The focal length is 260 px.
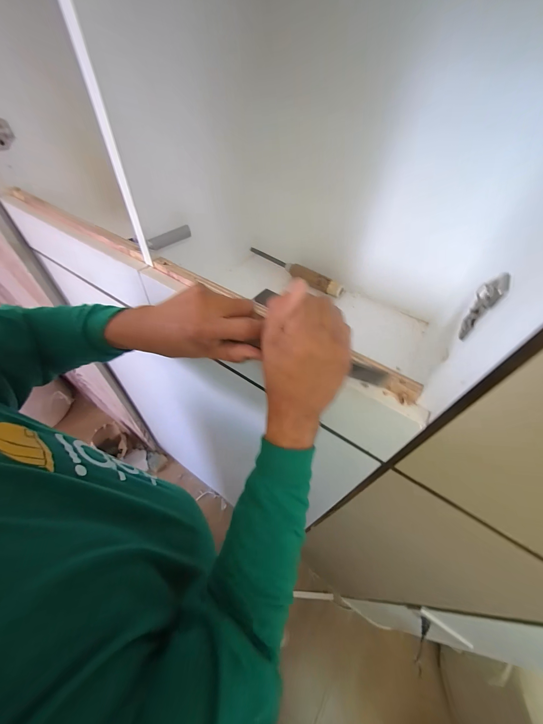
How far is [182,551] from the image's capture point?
32.3 centimetres

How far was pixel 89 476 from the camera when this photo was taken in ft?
0.895

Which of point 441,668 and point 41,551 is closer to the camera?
point 41,551

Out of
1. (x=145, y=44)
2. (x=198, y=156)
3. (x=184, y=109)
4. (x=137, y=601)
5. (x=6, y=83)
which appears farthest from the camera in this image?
(x=6, y=83)

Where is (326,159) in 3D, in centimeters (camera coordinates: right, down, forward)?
(8.9, -32.6, 41.7)

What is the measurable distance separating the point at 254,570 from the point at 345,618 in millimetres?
1613

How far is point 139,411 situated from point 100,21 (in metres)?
1.157

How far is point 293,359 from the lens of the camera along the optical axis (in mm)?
219

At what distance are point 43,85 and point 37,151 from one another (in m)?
0.125

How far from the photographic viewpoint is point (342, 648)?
1.229 metres

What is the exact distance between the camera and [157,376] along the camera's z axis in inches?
42.03

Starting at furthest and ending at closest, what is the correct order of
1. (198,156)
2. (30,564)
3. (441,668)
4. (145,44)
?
(441,668) → (198,156) → (145,44) → (30,564)

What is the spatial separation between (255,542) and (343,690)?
58.59 inches

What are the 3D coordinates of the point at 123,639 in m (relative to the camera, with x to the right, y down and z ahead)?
(-0.100, 0.187, 0.174)

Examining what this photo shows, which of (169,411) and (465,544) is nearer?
(465,544)

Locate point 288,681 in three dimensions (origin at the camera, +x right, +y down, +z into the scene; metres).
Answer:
(0.071, 1.339, 1.082)

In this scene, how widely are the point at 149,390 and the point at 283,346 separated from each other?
104.4cm

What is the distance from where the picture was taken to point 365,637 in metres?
1.253

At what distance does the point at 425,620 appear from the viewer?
63.3 cm

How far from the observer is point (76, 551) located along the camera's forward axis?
0.197 m

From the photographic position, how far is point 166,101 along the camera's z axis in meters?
0.337

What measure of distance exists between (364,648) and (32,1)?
7.324ft

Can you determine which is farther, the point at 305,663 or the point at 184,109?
the point at 305,663
